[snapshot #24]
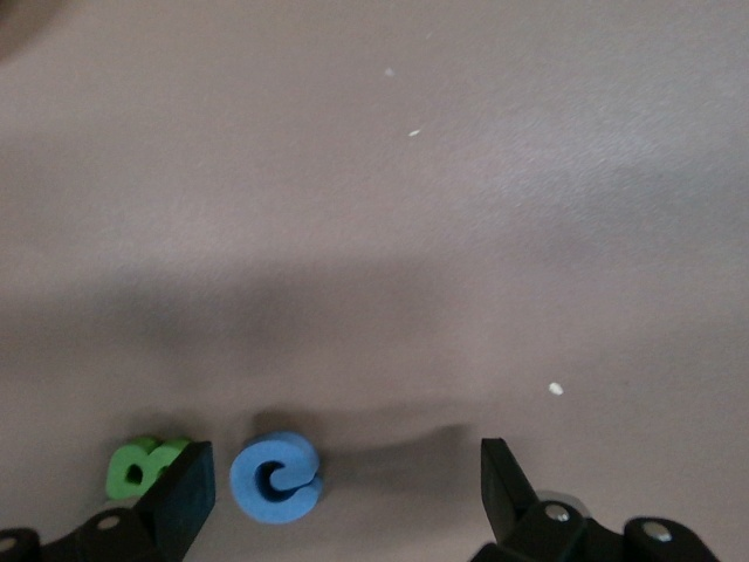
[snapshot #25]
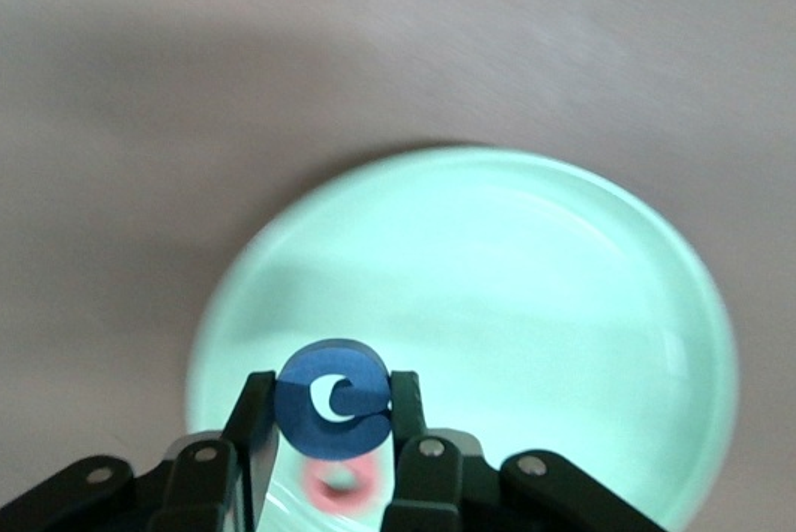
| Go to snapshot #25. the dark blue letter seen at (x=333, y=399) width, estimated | 0.03 m |
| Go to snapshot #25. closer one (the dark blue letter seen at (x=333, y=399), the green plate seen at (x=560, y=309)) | the dark blue letter |
